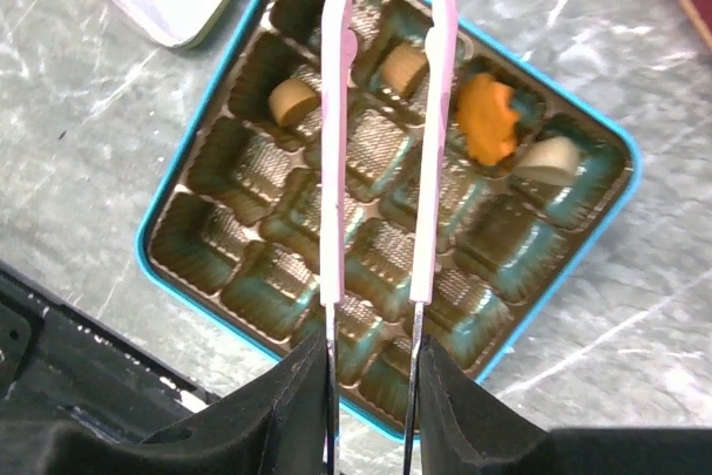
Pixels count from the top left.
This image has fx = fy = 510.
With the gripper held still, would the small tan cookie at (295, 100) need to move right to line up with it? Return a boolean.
true

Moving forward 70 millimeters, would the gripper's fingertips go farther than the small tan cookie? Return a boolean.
false

